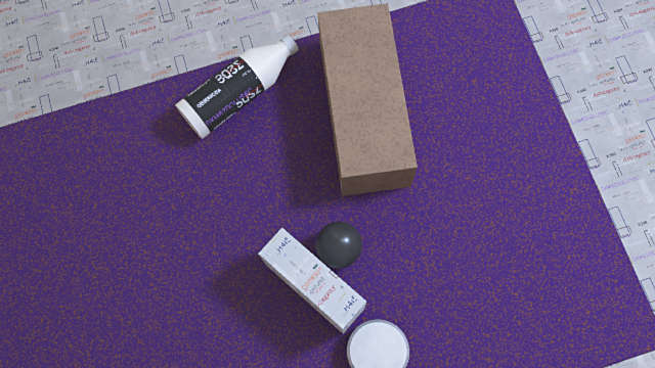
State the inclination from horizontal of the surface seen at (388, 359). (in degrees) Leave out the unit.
0
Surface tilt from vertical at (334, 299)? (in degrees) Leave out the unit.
90
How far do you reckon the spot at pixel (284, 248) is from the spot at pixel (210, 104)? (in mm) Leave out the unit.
254
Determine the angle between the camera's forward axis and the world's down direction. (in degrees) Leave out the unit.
16
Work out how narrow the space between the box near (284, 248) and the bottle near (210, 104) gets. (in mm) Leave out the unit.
201
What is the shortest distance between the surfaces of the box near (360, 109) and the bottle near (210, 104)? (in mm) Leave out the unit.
35
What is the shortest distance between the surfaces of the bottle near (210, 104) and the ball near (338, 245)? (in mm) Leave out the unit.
225
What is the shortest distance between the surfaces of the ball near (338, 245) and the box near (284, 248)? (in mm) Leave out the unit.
8
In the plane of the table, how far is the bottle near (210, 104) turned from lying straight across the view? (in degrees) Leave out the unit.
40
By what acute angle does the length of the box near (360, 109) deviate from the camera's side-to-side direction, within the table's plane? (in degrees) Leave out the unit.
82
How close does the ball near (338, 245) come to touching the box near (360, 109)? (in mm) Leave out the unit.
47
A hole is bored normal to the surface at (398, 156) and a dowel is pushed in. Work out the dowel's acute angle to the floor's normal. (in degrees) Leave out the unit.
0
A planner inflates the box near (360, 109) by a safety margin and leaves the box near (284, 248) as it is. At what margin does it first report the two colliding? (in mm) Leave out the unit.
105
